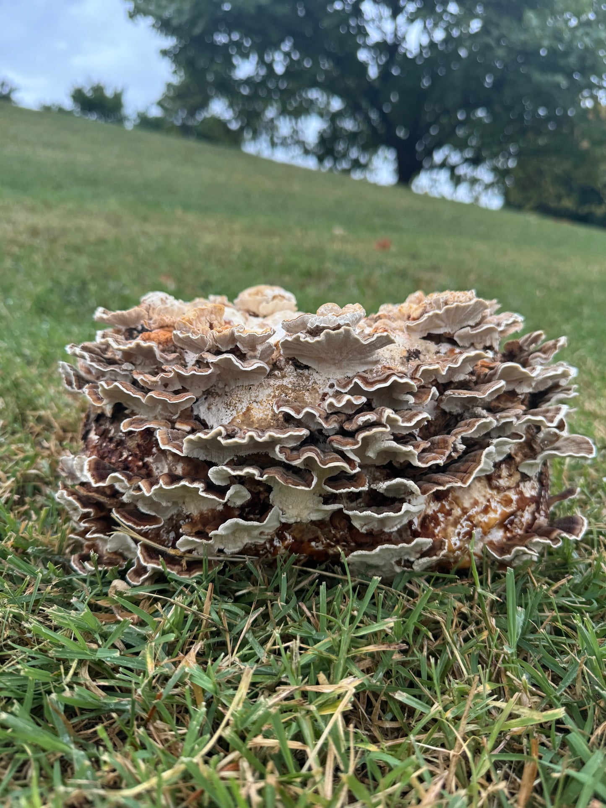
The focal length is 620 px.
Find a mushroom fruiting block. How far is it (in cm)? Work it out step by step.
Position in the image: (316, 435)
Endpoints: (86, 435), (586, 440)
Apparent span = sqrt((586 - 86)^2 + (440 - 435)^2) = 500 px
Physical span: about 24.0 cm
Depth = focal length * physical span / apparent span = 620 * 24.0 / 500 = 29.8 cm
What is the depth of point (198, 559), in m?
0.30
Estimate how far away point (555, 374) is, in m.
0.30
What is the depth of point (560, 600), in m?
0.30
